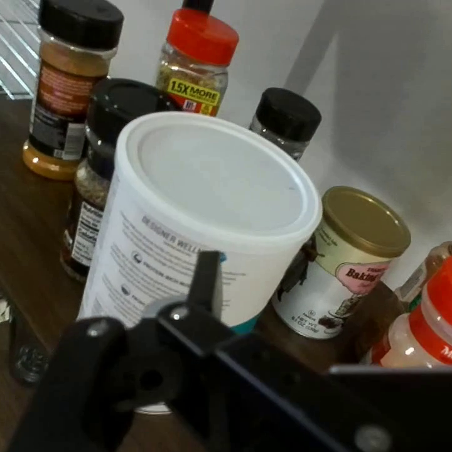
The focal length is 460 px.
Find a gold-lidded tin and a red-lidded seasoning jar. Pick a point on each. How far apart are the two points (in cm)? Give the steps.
Gold-lidded tin: at (338, 263), depth ≈ 31.5 cm
Red-lidded seasoning jar: at (448, 314), depth ≈ 24.9 cm
Gap in the image plane ≈ 5.3 cm
Depth gap = 31.5 - 24.9 = 6.6 cm
Distance = √(gap in the image plane² + depth gap²) = √(5.3² + 6.6²) = 8.5 cm
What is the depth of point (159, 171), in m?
0.208
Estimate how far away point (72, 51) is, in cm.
32.7
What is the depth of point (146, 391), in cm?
11.5
